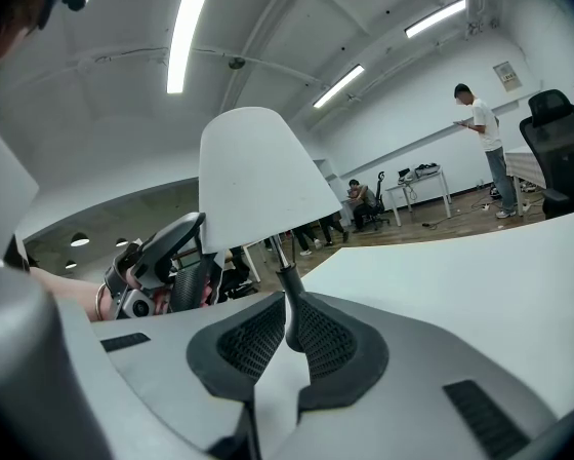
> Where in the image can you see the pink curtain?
not in the image
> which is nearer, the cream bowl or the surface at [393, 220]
cream bowl not visible
